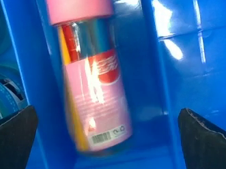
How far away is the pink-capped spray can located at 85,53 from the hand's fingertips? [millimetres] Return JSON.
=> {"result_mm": 43}
